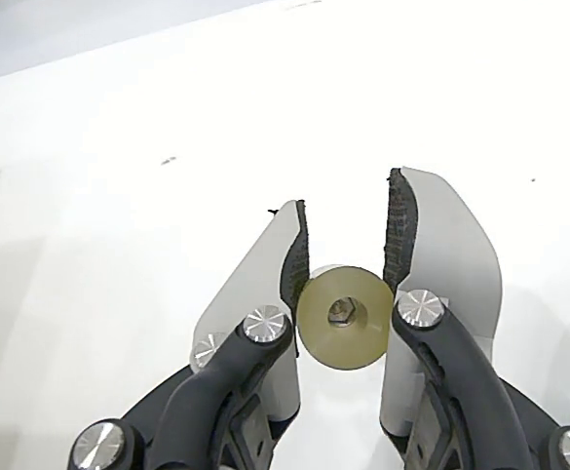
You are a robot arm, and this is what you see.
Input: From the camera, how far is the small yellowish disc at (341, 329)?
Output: around 115 mm
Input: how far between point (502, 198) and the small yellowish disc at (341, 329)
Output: around 107 mm
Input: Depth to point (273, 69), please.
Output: around 298 mm
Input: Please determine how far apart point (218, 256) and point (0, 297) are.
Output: around 150 mm
